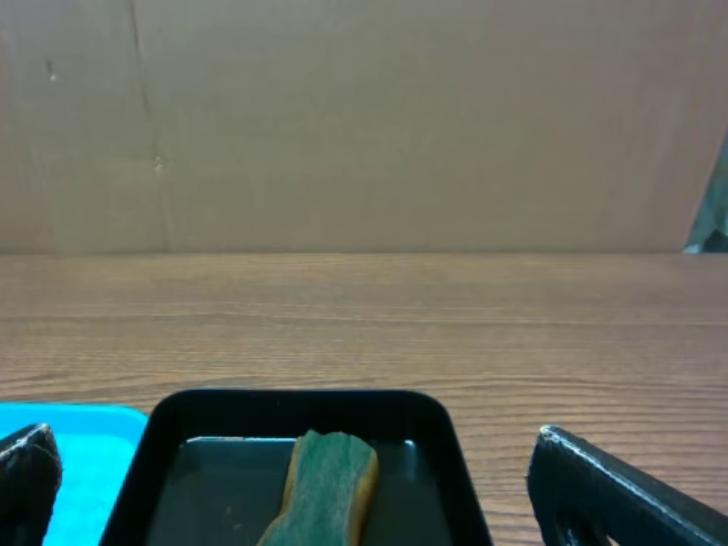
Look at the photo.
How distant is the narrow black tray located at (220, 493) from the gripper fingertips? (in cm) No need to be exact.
Approximately 23 cm.
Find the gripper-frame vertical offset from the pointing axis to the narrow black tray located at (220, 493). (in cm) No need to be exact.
18 cm down.
